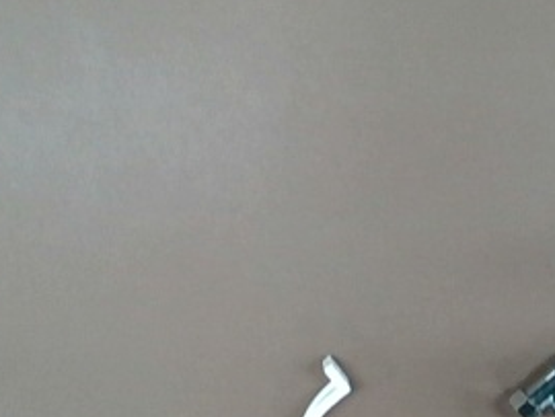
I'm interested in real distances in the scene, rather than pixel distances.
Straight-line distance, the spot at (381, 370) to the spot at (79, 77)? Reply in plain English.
31.8 cm
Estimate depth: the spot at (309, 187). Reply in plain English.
Roughly 60.4 cm from the viewpoint.
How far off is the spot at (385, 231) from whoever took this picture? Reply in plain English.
Roughly 59.9 cm.
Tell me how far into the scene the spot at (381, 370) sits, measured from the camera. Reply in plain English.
60.3 cm or so.
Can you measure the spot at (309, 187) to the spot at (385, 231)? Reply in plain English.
The distance is about 6.6 cm.
